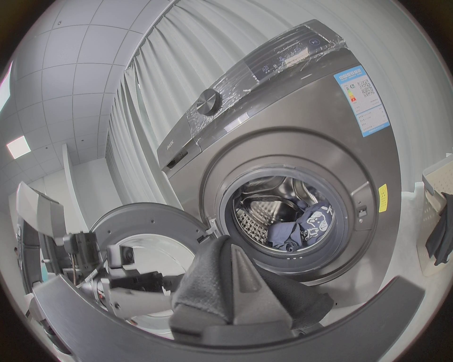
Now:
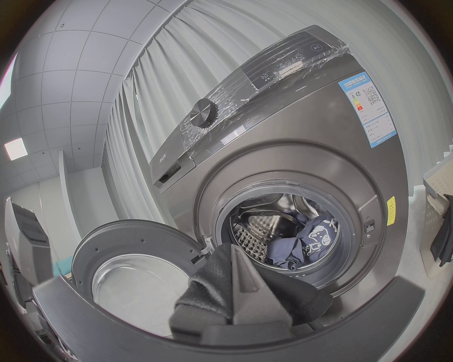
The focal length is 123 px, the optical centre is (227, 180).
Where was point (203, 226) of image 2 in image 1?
[207, 208]
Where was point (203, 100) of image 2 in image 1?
[208, 90]
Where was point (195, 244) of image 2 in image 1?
[200, 225]
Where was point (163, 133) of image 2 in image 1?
[167, 121]
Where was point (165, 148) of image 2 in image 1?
[172, 136]
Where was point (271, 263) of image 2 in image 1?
[271, 245]
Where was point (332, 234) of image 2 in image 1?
[329, 220]
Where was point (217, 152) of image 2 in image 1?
[222, 138]
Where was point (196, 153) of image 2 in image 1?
[202, 139]
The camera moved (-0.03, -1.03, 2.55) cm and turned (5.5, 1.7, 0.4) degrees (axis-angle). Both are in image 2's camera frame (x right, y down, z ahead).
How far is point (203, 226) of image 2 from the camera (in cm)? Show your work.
In image 1: (207, 208)
Lens distortion: small
Without the rotation = (207, 208) rotated by (-5.5, -1.7, -0.4) degrees = (203, 221)
Shift in y = 221 - 226 = -5 px, too small to triangulate
Estimated depth ≈ 34.1 cm
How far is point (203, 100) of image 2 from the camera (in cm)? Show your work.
In image 1: (208, 90)
Lens distortion: too large to triangulate
Estimated depth ≈ 21.8 cm
